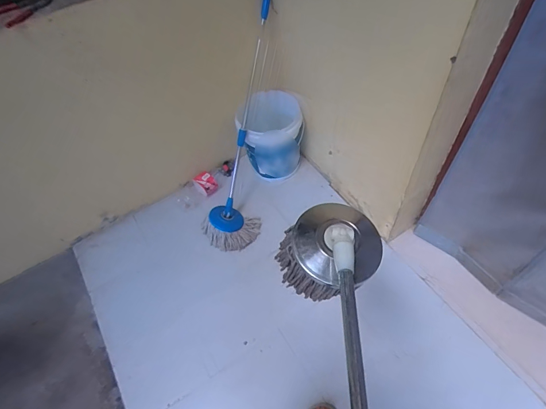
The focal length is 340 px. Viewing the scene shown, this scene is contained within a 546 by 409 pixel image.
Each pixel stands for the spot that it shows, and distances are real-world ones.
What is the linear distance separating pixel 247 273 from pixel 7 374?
0.982 metres

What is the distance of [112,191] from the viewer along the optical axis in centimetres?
175.0

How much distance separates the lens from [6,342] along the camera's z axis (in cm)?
142.1

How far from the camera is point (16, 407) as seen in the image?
50.00 inches

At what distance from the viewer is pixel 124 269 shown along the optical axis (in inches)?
61.52

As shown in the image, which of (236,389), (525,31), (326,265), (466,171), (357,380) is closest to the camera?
(357,380)

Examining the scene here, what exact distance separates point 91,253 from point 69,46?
893mm

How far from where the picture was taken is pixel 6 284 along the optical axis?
60.75 inches

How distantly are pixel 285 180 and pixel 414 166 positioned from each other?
2.494 ft

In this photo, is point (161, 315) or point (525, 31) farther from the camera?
point (161, 315)

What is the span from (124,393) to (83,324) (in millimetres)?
336

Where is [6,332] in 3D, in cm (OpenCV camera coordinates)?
(-108.3, 52.2, 143.8)

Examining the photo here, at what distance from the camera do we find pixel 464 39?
759 millimetres

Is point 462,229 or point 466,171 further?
point 462,229

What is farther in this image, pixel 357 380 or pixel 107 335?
pixel 107 335

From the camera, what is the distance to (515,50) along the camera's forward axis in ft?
2.674

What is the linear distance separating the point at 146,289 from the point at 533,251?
146.4 cm

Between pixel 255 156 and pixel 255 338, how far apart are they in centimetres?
81.4

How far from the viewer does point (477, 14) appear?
2.355ft

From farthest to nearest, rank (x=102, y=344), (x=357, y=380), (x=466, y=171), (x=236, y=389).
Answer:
(x=102, y=344), (x=236, y=389), (x=466, y=171), (x=357, y=380)

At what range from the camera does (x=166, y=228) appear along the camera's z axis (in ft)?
5.406

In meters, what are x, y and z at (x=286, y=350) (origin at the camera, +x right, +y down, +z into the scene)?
(0.054, 0.550, 1.291)

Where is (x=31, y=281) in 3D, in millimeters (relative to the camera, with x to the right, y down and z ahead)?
(-1067, 341, 1556)
